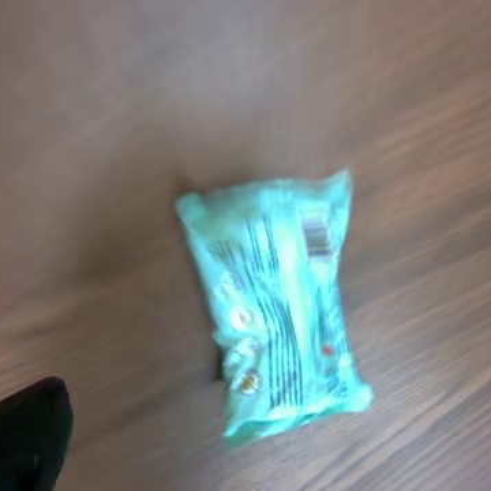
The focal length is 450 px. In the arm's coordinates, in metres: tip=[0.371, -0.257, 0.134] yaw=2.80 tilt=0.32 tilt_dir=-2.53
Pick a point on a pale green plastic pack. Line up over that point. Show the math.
Pale green plastic pack: pixel (266, 227)
Spot straight below the gripper: (248, 271)
Offset right in the image ≈ 0.009 m
Offset up in the image ≈ 0.020 m
Image right, in the arm's axes = (cos(yaw), sin(yaw)) = (cos(2.80), sin(2.80)) = (-0.942, 0.335)
Image up, in the arm's axes = (-sin(yaw), cos(yaw)) = (-0.335, -0.942)
Move = offset right × image right + offset up × image up = 0.009 × (-0.942, 0.335) + 0.020 × (-0.335, -0.942) = (-0.015, -0.016) m
Goal = tip + move = (0.371, -0.257) + (-0.015, -0.016) = (0.356, -0.273) m
Length of the move = √((-0.015)² + (-0.016)²) = 0.022 m
Already lined up (within 0.02 m)? 0.022 ≥ 0.02, so no
